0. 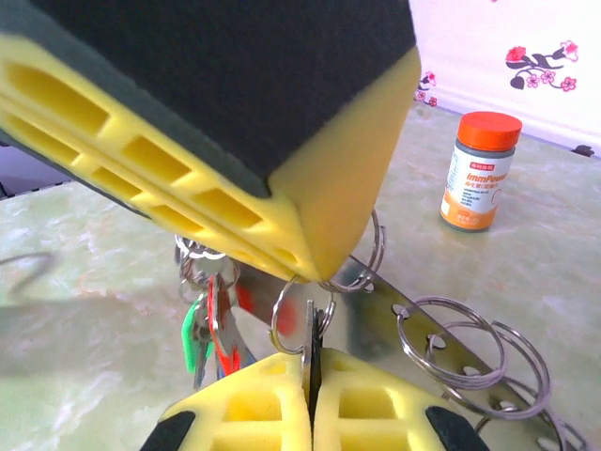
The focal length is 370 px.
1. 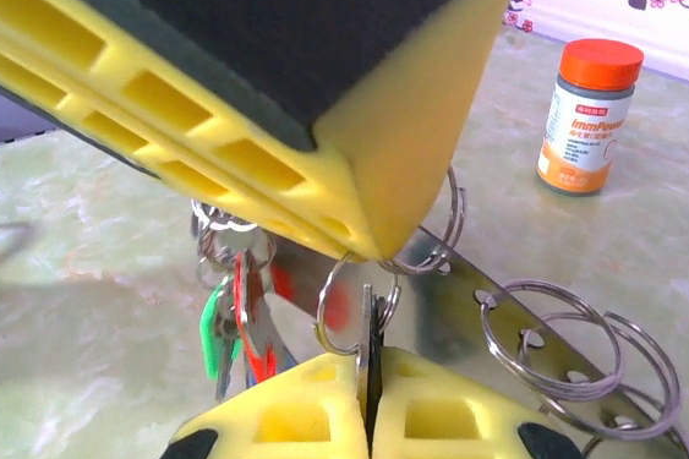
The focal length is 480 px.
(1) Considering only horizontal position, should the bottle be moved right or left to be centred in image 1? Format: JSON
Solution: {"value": "left"}
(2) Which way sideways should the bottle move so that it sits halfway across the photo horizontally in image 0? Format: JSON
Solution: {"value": "left"}
